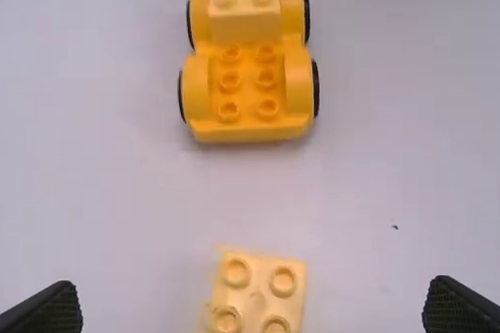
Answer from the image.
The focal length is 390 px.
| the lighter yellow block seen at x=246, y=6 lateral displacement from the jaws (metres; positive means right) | -0.003 |
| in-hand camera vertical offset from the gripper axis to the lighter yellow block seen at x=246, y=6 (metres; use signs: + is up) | +0.058 |
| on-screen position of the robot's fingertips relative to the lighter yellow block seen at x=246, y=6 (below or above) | below |
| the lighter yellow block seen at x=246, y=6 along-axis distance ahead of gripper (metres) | 0.112 |
